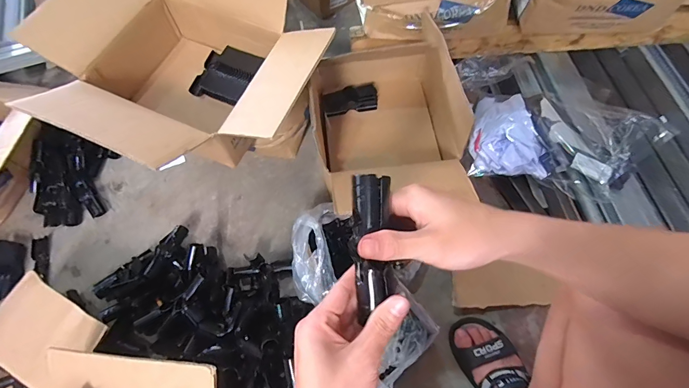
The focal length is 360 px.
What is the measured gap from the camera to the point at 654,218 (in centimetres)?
73.2

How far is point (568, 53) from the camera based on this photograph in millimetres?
911

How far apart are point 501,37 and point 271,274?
2.564ft

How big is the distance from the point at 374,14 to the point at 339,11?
1.243 ft

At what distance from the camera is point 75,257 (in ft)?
2.725

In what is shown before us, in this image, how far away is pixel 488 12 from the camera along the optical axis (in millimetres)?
753

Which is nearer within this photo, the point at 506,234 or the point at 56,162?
the point at 506,234

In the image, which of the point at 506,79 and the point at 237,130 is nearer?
the point at 237,130

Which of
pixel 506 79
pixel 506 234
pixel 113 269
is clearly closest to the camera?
pixel 506 234

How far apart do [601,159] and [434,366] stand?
0.534 metres

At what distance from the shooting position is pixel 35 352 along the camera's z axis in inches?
23.58

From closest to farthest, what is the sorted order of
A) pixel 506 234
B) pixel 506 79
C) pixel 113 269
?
pixel 506 234
pixel 113 269
pixel 506 79

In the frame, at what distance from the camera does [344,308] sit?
30.9cm

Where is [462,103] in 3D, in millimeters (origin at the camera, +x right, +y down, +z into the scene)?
(216, -164, 656)

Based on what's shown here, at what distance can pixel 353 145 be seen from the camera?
0.887 meters

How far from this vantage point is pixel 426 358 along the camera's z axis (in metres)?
0.712

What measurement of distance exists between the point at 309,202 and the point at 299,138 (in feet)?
0.534

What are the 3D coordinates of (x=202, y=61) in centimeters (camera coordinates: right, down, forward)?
(-34.4, -32.0, 87.1)

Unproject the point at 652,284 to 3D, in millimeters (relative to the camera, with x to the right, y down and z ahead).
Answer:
(253, 74, 295)

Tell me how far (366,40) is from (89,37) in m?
0.577

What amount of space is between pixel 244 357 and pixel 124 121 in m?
0.460

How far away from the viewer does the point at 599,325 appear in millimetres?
352

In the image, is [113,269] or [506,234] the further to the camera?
[113,269]
